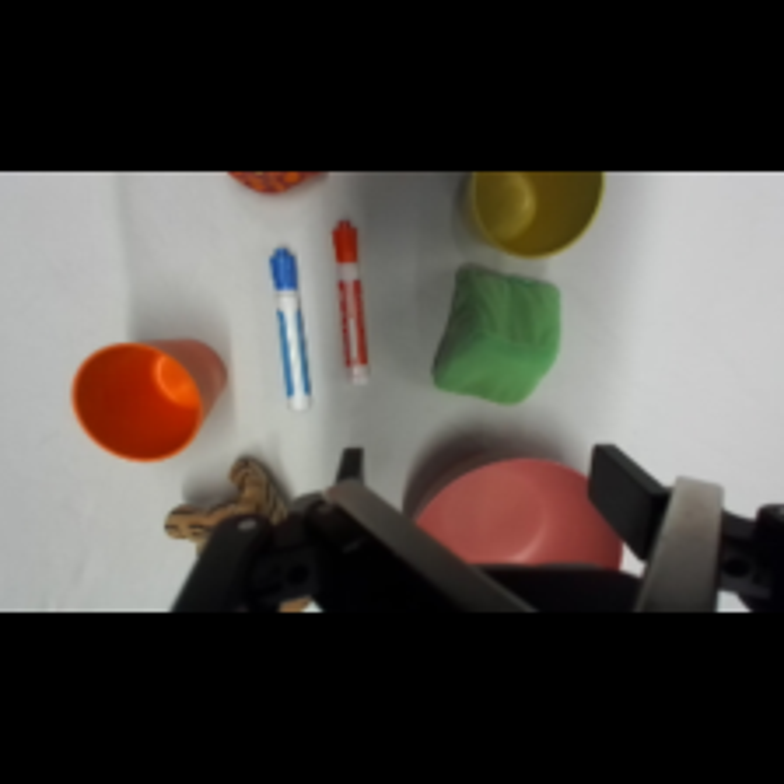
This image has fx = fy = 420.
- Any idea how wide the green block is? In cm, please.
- 7.9 centimeters
